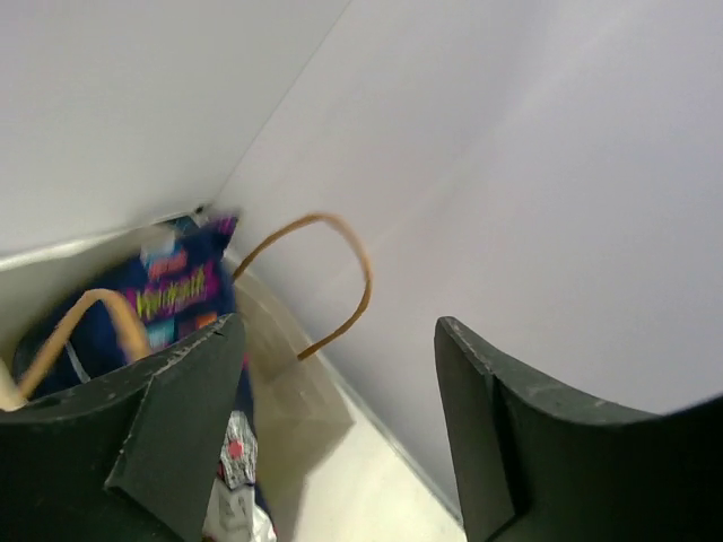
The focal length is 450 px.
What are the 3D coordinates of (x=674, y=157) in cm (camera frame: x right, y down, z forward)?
(33.3, -12.2, 45.3)

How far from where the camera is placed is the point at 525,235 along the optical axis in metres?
0.554

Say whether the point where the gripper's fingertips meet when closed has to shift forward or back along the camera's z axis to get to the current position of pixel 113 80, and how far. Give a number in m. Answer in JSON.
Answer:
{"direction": "forward", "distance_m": 0.257}

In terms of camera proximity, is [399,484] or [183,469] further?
[399,484]

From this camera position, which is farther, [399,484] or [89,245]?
[399,484]

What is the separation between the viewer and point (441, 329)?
0.138 metres

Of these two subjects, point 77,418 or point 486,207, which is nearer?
point 77,418

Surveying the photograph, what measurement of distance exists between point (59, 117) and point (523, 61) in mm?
479

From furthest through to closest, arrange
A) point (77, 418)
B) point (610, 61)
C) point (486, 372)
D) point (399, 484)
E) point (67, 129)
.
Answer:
point (399, 484) → point (610, 61) → point (67, 129) → point (486, 372) → point (77, 418)

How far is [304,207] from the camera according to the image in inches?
26.75

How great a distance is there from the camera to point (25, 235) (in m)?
0.481

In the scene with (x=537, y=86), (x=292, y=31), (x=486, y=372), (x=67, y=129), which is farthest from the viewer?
(x=292, y=31)

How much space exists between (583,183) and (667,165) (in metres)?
0.080

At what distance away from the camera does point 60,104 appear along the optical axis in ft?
1.271

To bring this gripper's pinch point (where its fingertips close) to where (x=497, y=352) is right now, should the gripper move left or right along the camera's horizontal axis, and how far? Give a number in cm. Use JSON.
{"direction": "right", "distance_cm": 4.0}

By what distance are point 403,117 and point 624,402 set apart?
461 millimetres

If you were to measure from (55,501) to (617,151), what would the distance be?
555mm

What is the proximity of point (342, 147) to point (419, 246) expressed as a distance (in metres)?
0.176

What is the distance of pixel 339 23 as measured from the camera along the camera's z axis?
57.2 centimetres

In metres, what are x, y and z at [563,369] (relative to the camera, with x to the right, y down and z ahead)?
(0.280, 0.126, 0.587)

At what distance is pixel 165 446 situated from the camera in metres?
0.092

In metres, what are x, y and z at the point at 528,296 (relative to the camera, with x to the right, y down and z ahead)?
(0.228, 0.027, 0.576)

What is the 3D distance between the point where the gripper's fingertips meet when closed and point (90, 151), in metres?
0.434

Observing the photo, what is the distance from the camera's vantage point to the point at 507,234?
563mm

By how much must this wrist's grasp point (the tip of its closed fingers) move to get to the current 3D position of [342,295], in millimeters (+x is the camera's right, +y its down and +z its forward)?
(-10, 14, 545)

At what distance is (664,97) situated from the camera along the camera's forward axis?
44.2 cm

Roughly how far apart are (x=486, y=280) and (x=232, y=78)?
408 millimetres
